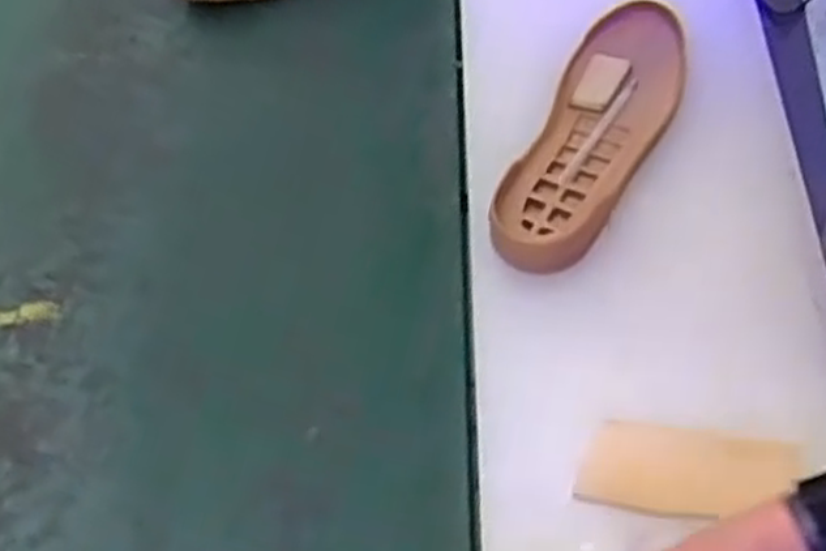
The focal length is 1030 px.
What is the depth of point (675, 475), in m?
0.624
